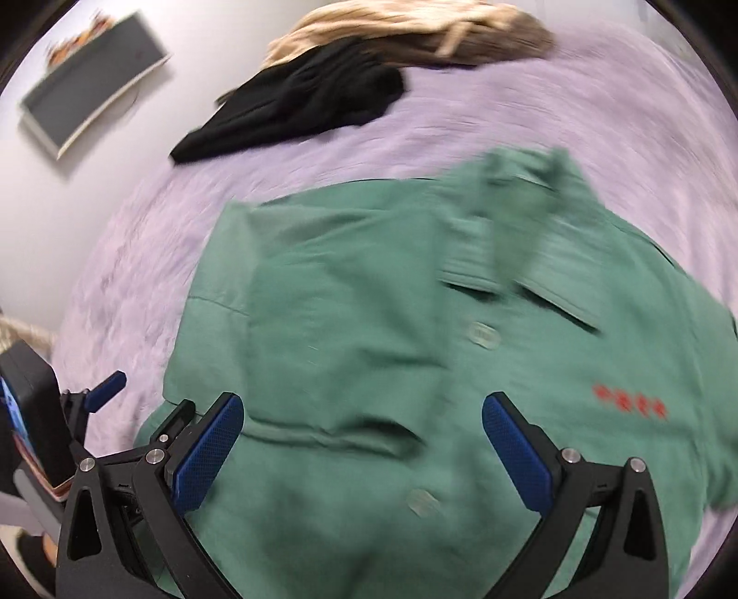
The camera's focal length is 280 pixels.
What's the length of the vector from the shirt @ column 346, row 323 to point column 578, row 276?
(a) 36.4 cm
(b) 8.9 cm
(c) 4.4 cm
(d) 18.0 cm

(d)

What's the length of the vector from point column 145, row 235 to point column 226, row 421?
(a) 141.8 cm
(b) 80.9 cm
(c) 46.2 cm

(c)

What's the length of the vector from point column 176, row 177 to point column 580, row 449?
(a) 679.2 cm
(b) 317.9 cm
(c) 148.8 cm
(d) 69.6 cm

(d)

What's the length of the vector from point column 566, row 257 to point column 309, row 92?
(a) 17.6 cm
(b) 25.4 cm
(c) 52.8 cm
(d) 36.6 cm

(d)

